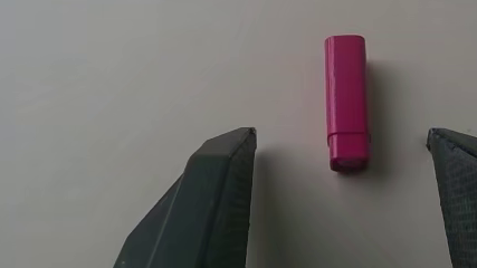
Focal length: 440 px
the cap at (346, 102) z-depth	9.8 centimeters
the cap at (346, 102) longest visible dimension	3.2 centimeters
